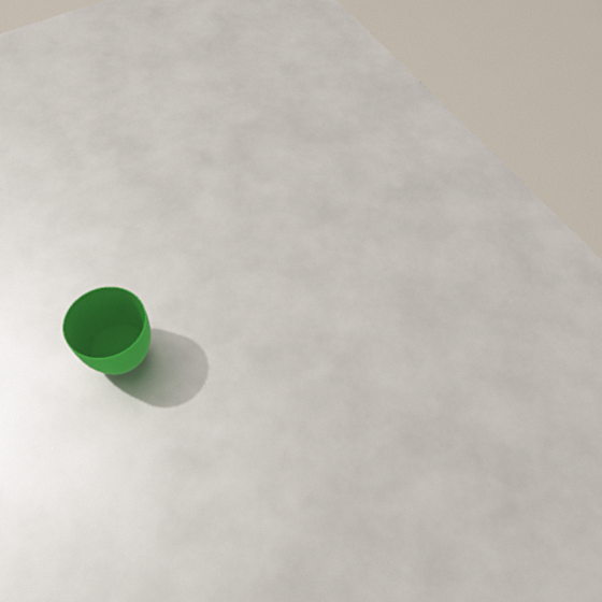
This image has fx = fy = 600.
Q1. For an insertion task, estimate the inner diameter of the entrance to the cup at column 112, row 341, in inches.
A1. 3.1

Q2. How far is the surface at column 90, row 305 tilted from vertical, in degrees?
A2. 4

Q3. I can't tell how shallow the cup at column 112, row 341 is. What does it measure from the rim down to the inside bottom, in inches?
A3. 2.4

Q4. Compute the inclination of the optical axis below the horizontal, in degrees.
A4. 60

